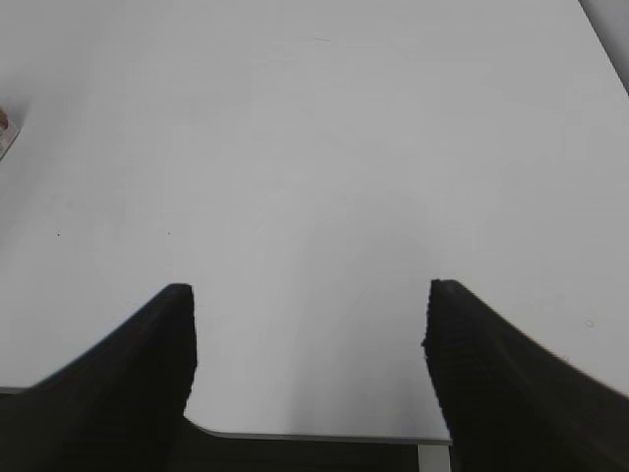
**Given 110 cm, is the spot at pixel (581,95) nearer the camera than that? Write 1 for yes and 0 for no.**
1

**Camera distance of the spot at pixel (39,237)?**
around 41.4 cm

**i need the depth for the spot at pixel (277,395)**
around 33.7 cm

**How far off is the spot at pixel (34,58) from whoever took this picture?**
around 55.7 cm

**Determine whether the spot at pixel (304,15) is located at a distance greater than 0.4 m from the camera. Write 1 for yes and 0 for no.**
1

